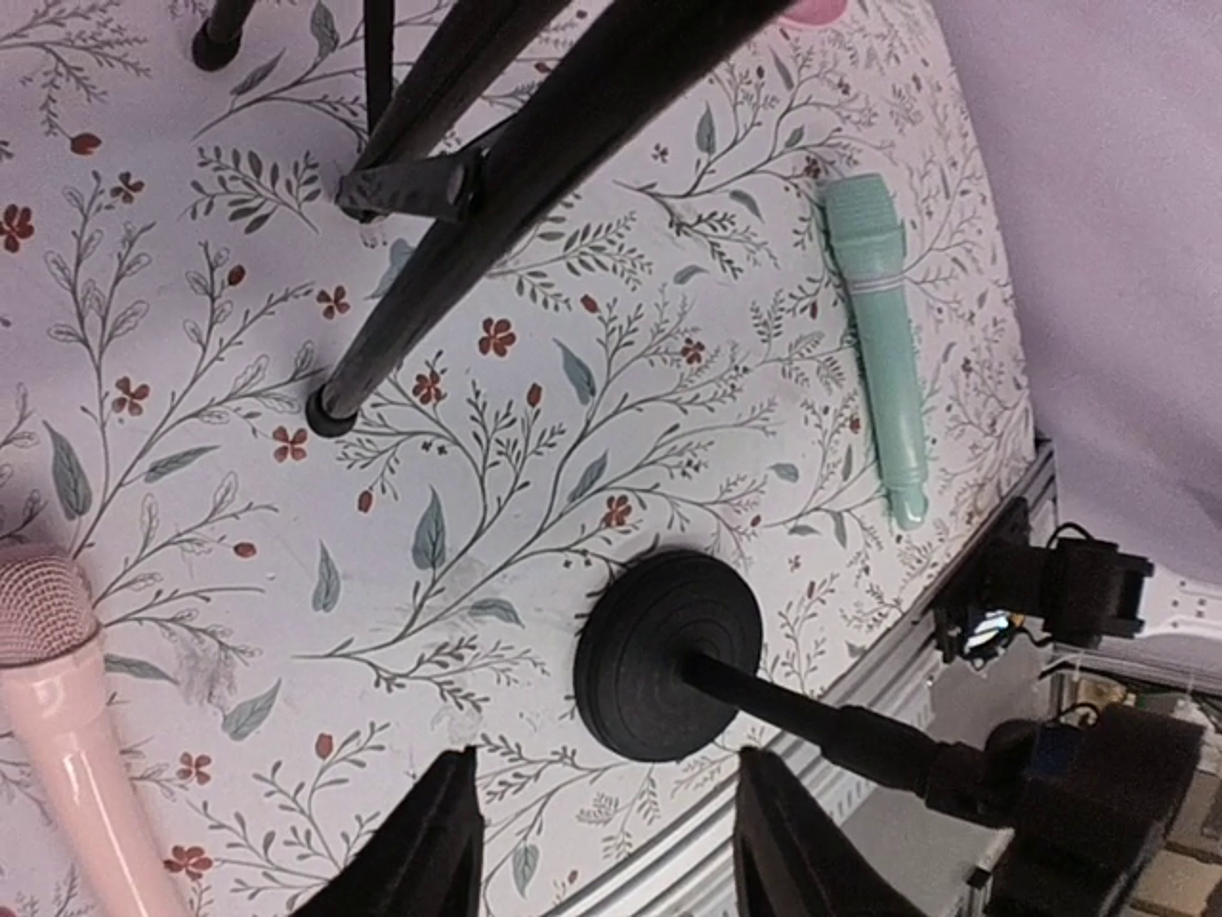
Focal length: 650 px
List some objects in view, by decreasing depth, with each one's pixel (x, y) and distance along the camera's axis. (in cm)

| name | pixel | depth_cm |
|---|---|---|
| teal toy microphone | [865, 232] | 34.6 |
| black round base stand | [671, 608] | 29.2 |
| black round base stand | [319, 421] | 20.7 |
| black round base stand | [209, 54] | 17.9 |
| black tripod | [636, 58] | 6.3 |

